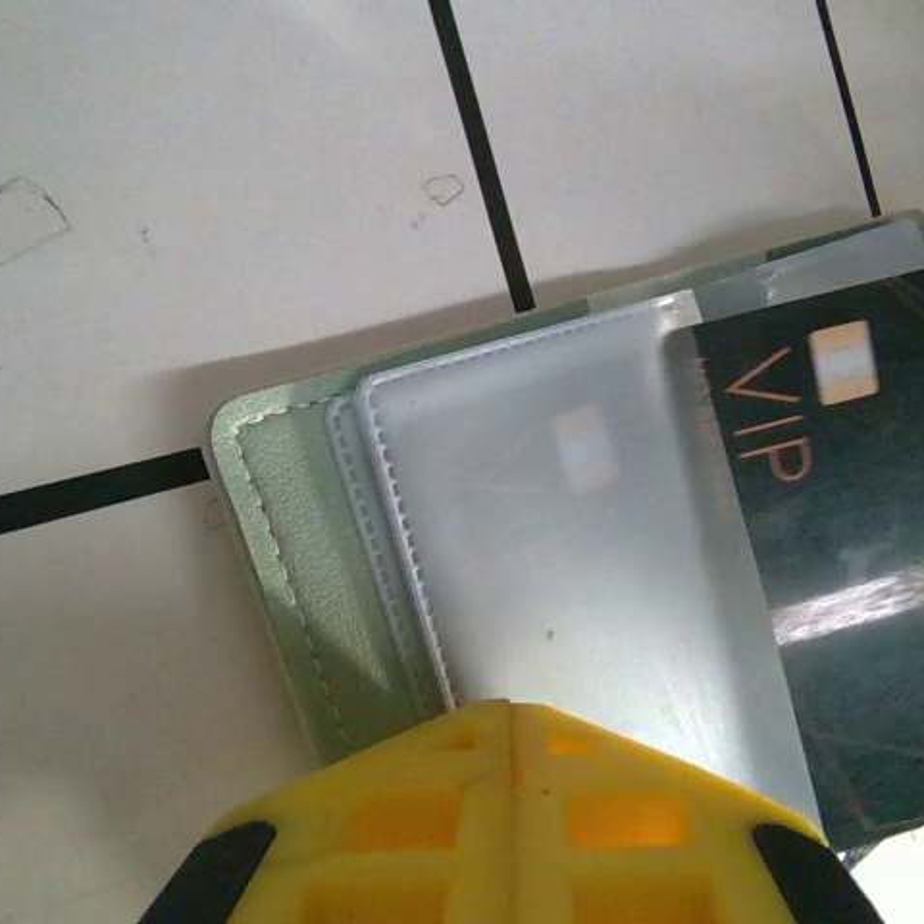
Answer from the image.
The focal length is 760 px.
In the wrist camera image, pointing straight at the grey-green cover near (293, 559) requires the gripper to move up.
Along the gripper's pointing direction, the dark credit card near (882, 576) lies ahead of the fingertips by 0.024 meters.
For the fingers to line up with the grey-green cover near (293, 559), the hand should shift 0.024 meters to the left.
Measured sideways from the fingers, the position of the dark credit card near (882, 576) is 0.056 meters to the right.
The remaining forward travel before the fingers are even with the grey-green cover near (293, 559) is 0.006 meters.
